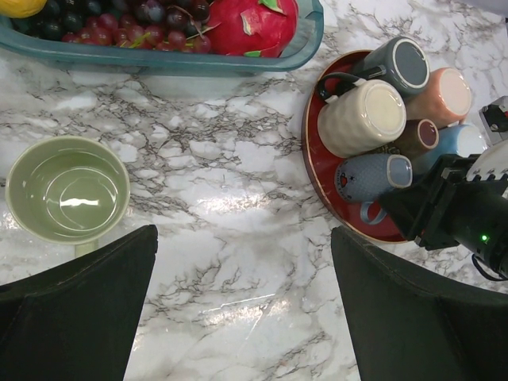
- From the camera's view, which way would the green mug seen at (67, 188) have to be slid to move it toward the gripper, left or right?
A: right
B: left
- A
- To centre the green mug seen at (67, 188) by trimming the frame, which side should I trim, left or right?
A: right
B: left
- A
